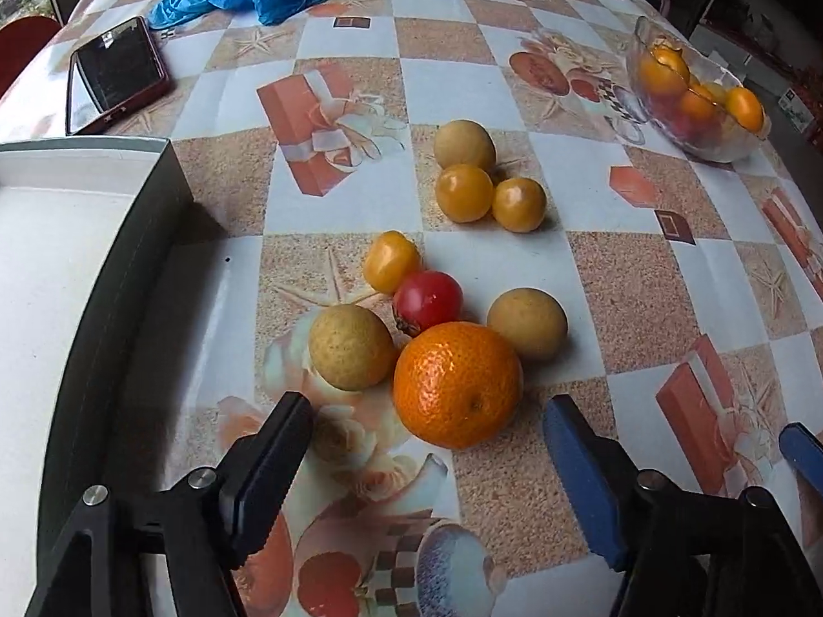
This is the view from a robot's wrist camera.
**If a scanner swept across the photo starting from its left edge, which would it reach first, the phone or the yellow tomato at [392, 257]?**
The phone.

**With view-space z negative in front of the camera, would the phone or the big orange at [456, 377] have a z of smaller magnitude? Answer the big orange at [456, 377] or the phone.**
The big orange.

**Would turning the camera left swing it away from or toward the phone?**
Toward.

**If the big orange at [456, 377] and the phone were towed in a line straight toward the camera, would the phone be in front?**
No.

